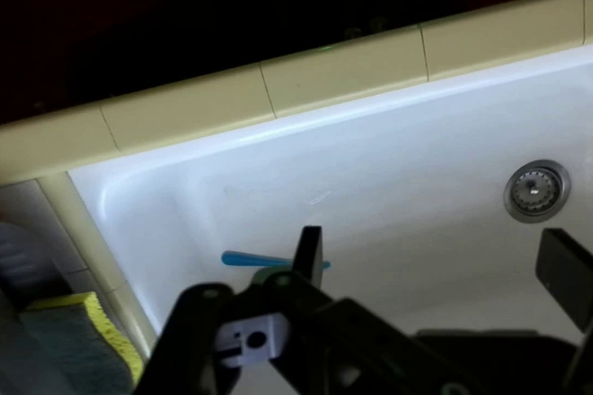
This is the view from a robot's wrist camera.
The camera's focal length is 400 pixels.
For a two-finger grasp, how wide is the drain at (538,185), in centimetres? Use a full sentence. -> To fit around the drain at (538,185), the fingers should spread 11.1 cm.
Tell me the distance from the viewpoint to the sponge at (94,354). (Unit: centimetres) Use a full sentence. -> The sponge at (94,354) sits 39.9 cm from the camera.
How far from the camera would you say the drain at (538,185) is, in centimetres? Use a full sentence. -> The camera is separated from the drain at (538,185) by 65.9 cm.
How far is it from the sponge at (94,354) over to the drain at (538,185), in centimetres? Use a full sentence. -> The distance from the sponge at (94,354) to the drain at (538,185) is 64.1 cm.
